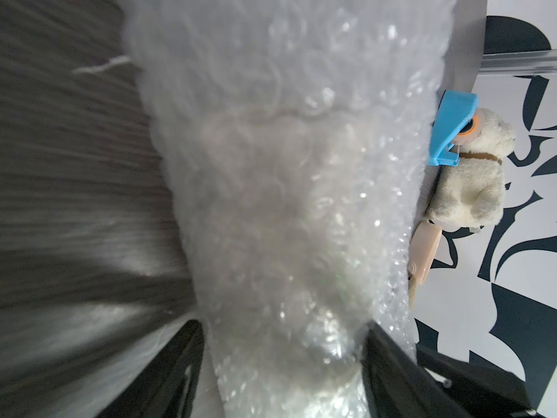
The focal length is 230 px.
Operator: Which lies at a shorter distance from the camera: the spot at (446, 123) or the spot at (60, 326)?
Robot: The spot at (60, 326).
Operator: The spot at (531, 202) to the spot at (479, 235), how far in m?
Robot: 0.117 m.
Operator: Could you estimate how far the spot at (146, 310) is from the camera in m?
Robot: 0.086 m.
Operator: how about the spot at (472, 250), is it farther than 1 m from the camera
True or false?
Robot: False.
Operator: Measure the straight-line distance from the spot at (446, 123) to the spot at (21, 183). Report lengths in m.
Robot: 0.442 m.
Operator: What's the camera depth reading for the spot at (531, 202) in m?
Robot: 0.543 m.
Operator: Tell me: the spot at (479, 235) or the spot at (21, 183), which is nearer the camera?
Robot: The spot at (21, 183).
